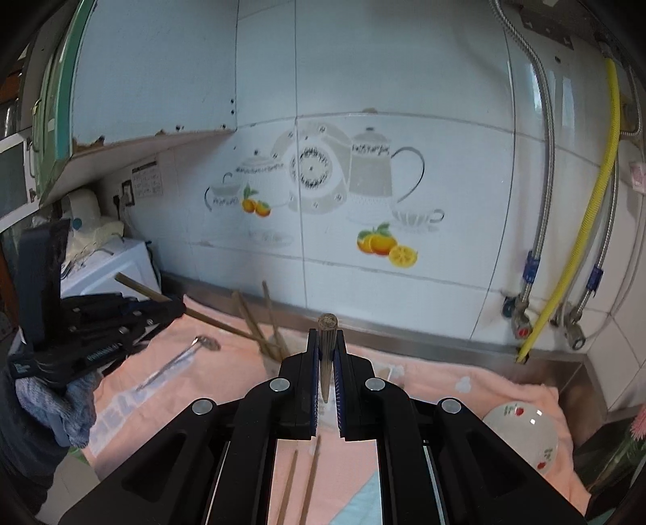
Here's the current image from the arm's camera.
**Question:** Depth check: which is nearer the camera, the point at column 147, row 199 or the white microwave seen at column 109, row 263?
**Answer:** Of the point at column 147, row 199 and the white microwave seen at column 109, row 263, the lower depth value goes to the white microwave seen at column 109, row 263.

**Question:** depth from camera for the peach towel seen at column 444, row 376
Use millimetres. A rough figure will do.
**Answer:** Along the camera's viewing axis, the peach towel seen at column 444, row 376 is 403 mm out.

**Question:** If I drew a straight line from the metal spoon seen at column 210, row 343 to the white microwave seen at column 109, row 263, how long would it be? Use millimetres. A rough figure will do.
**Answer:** Between the metal spoon seen at column 210, row 343 and the white microwave seen at column 109, row 263, the distance is 325 mm.

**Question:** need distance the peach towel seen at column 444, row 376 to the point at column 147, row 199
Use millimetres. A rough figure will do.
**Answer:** The point at column 147, row 199 lies at a distance from the peach towel seen at column 444, row 376 of about 857 mm.

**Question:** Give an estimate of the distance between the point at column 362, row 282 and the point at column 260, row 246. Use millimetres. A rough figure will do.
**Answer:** The point at column 362, row 282 and the point at column 260, row 246 sit about 209 mm from each other.

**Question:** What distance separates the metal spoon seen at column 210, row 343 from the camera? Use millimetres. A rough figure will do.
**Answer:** The estimated depth of the metal spoon seen at column 210, row 343 from the camera is 530 mm.

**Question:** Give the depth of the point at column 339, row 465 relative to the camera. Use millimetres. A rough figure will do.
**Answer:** In this image, the depth of the point at column 339, row 465 is roughly 310 mm.

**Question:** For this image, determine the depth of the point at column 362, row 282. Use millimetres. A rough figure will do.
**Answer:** Judging by eye, the point at column 362, row 282 is 428 mm from the camera.

